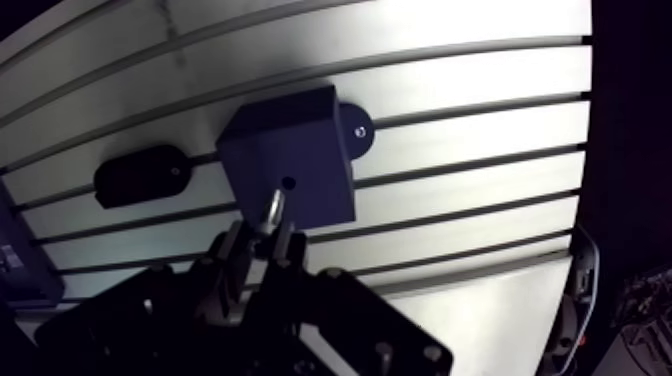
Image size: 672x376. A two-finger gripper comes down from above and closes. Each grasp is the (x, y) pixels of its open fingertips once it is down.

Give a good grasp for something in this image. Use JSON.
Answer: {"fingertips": [[109, 149], [156, 204]]}

